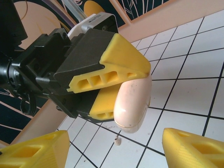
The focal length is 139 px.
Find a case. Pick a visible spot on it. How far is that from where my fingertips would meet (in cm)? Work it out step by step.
Where the fingertips would meet: pixel (115, 136), depth ≈ 9.3 cm
Case: pixel (135, 105), depth ≈ 9.6 cm
Forward = object depth − fingertip depth = 9.6 − 9.3 = 0.3 cm
Right of the fingertips ≈ 1.4 cm
Down from the fingertips ≈ -2.1 cm
Distance = √(forward² + right² + down²) = √(0.3² + 1.4² + (-2.1)²) = 2.5 cm
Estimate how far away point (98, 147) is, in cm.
40.6
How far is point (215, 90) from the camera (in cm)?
28.9
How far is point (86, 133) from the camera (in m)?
0.494
